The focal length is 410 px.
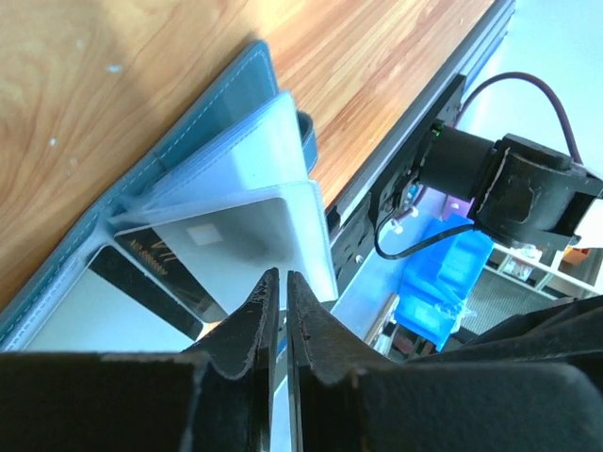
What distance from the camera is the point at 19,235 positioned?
102mm

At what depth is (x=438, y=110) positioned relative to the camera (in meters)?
0.405

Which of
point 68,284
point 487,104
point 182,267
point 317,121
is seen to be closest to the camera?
point 68,284

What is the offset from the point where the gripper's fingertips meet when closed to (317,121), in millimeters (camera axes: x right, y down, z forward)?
(16, -74, 67)

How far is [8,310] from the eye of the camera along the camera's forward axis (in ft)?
0.340

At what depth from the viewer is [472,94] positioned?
1.678ft

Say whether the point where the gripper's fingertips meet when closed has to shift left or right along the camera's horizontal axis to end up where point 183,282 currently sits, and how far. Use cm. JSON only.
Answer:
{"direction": "left", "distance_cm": 3.7}

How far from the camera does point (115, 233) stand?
121 millimetres

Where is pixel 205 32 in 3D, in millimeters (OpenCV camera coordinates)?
(-30, -61, 126)

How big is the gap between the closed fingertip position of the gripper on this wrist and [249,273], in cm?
1.3

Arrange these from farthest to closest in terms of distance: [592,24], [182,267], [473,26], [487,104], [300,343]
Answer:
[487,104] > [592,24] > [473,26] > [182,267] > [300,343]

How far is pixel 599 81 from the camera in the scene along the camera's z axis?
0.572 meters

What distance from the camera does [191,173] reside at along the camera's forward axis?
0.119m

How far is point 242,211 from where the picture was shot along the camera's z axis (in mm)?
123

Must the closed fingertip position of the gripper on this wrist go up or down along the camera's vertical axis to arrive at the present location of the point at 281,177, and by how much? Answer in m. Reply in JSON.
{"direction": "up", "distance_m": 0.037}

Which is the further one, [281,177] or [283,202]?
[281,177]

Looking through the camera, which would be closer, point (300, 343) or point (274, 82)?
point (300, 343)

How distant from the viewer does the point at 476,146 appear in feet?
1.245

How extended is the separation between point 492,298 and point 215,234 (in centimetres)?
517.1

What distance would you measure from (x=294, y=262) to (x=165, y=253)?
1.78 inches

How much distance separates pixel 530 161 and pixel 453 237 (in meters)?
0.406

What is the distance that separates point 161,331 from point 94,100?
9.4cm

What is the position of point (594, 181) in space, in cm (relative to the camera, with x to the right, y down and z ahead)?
(23.2, -3.5, 32.8)

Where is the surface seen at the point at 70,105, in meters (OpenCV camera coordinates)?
(-0.058, -0.030, 0.099)

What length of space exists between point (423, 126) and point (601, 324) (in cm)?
28.2

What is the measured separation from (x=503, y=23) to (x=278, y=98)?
1.750ft
